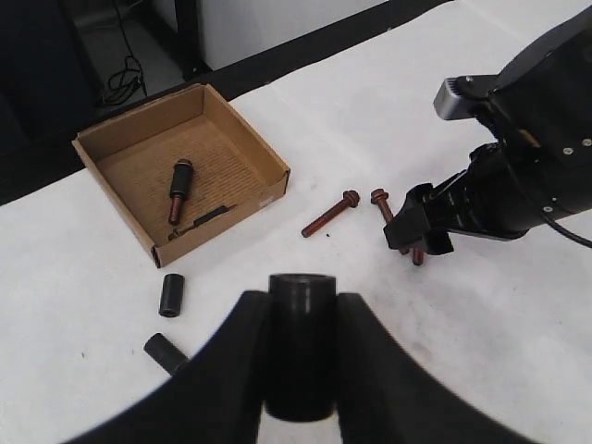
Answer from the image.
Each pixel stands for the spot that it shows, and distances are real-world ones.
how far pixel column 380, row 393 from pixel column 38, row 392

approximately 0.368 meters

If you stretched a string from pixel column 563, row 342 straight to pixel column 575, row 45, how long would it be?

approximately 0.299 meters

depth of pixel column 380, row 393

approximately 0.073 meters

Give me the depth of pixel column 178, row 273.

approximately 0.420 meters

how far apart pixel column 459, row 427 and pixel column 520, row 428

approximately 0.377 meters

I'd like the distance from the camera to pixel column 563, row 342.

approximately 0.417 meters

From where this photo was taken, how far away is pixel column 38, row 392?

approximately 0.351 meters

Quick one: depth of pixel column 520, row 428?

approximately 0.370 meters

